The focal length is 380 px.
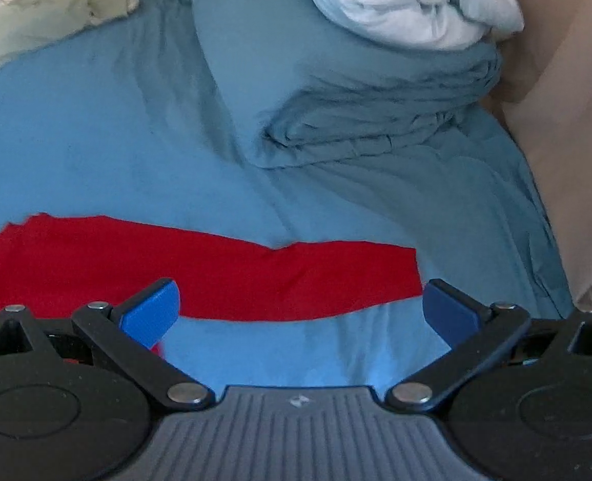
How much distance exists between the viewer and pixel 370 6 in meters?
0.50

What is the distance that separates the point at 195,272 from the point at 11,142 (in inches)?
25.95

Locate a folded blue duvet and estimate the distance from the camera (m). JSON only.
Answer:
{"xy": [344, 80], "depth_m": 0.573}

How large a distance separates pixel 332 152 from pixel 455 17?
32.9cm

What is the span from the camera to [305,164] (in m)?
0.66

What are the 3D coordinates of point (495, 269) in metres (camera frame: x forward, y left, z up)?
(0.601, -0.346, -0.057)

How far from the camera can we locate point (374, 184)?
67.3 cm

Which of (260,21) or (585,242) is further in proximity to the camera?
(260,21)

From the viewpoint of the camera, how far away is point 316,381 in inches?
19.82

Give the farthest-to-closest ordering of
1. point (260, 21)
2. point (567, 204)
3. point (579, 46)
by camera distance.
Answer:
point (260, 21), point (567, 204), point (579, 46)

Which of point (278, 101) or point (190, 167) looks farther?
point (190, 167)

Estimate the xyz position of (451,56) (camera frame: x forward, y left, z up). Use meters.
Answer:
(0.583, -0.278, 0.322)

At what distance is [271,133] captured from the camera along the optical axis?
0.60m

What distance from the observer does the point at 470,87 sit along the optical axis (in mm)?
658

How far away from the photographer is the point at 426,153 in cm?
72.5

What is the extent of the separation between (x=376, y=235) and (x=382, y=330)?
16.5 cm

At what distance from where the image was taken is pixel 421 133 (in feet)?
2.34

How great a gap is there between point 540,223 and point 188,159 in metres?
0.70
